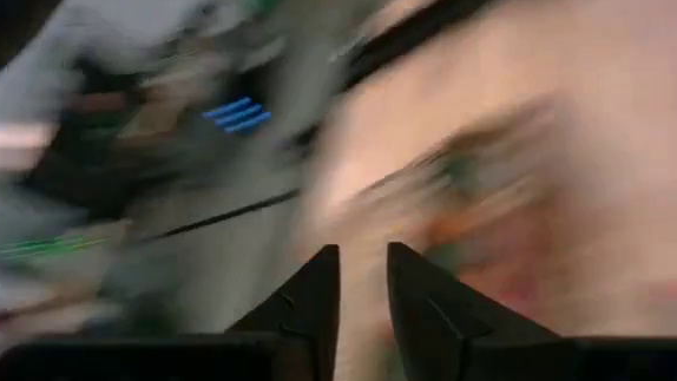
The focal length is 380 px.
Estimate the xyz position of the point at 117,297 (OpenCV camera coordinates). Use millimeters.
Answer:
(-1488, 722, 2509)

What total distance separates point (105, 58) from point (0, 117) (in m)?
0.92

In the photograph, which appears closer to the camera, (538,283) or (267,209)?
(538,283)

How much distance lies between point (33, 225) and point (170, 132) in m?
1.29

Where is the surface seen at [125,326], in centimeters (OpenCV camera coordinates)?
(-136.9, 87.1, 239.5)

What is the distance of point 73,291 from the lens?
2.46 m

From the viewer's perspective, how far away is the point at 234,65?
3.71 meters

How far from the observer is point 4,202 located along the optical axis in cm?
286.2

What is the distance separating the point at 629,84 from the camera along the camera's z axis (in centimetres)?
29.7

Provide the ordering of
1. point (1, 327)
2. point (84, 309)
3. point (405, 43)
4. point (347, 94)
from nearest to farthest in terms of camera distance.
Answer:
point (405, 43) < point (347, 94) < point (84, 309) < point (1, 327)

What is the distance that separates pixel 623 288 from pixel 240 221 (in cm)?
303.3

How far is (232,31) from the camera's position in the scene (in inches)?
147.11

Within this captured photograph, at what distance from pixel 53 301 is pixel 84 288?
44.2 cm

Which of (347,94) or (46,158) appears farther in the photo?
(46,158)

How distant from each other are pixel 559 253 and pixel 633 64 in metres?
0.18

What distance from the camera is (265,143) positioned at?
3478mm

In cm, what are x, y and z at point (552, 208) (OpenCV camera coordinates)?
(13.5, 1.1, 24.3)

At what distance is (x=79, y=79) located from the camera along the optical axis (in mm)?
3182

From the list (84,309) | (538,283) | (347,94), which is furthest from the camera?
(84,309)

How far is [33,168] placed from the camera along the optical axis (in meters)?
2.96

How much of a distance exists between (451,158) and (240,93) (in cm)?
355.5

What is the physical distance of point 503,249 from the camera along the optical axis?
240 mm

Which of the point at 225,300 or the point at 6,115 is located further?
the point at 6,115
